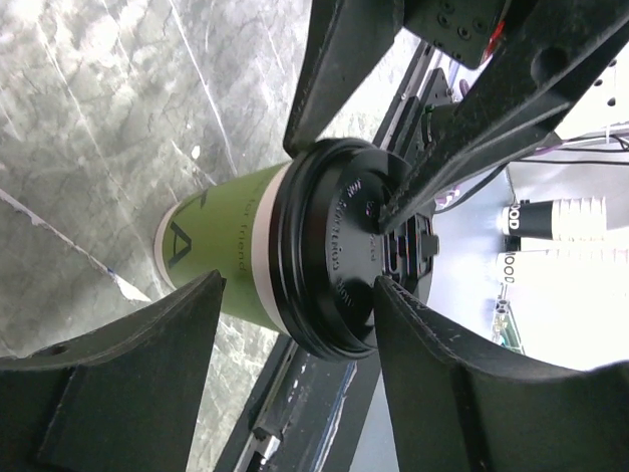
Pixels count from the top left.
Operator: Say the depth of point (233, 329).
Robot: 0.256 m
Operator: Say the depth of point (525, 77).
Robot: 0.105 m
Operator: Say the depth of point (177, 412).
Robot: 0.103 m
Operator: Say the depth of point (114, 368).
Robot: 0.070 m
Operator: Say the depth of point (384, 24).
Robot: 0.159 m
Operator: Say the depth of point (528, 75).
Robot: 0.104 m
